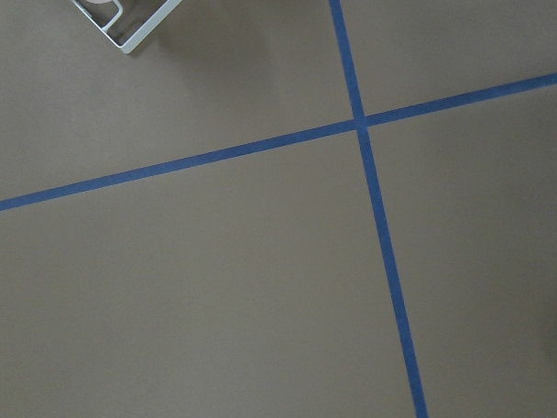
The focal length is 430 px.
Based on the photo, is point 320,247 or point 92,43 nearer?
point 320,247

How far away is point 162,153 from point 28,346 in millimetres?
225

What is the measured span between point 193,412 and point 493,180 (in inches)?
13.40

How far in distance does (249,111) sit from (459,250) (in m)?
0.23

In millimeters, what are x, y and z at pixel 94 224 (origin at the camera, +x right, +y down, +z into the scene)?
(-175, 14, 407)

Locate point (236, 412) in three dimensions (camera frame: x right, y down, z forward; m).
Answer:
(-0.038, 0.185, 0.383)

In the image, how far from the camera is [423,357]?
14.61 inches

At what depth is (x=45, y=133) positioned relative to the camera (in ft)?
1.37

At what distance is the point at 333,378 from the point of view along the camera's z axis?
1.237 feet

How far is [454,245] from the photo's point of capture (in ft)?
1.23

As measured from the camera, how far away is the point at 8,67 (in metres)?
0.43

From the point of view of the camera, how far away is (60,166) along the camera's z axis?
41.4cm

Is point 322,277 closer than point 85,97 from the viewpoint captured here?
Yes

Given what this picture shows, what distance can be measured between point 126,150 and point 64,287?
143mm

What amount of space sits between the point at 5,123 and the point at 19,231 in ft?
0.36

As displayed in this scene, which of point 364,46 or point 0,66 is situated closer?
point 364,46

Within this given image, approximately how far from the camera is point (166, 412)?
0.39 meters

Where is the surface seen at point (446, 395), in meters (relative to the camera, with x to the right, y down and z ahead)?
(0.146, 0.162, 0.367)

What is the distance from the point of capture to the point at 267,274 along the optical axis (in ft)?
1.27

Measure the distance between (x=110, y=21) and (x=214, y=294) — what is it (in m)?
0.28

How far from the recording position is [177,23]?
1.349ft
